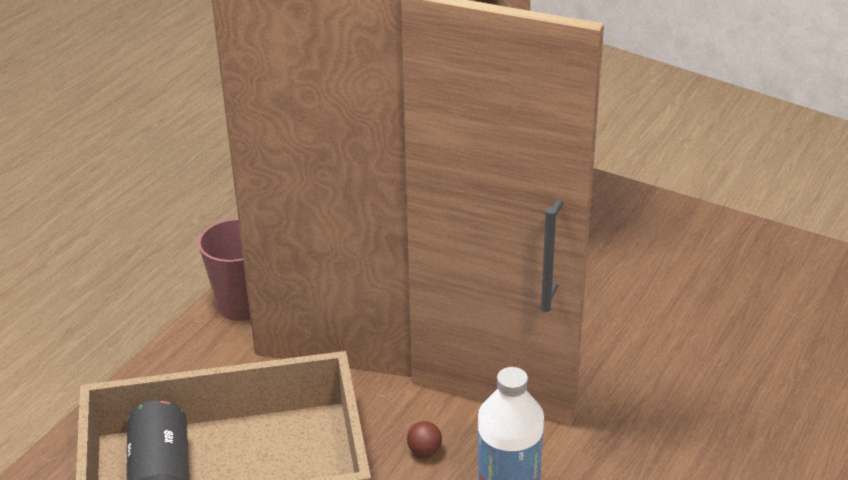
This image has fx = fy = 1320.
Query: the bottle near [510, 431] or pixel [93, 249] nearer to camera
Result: The bottle near [510, 431]
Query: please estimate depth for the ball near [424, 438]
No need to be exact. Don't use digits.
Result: One hundred forty-six centimetres
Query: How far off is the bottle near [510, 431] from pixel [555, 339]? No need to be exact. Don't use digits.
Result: Fifteen centimetres
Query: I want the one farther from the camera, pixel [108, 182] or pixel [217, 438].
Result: Pixel [108, 182]
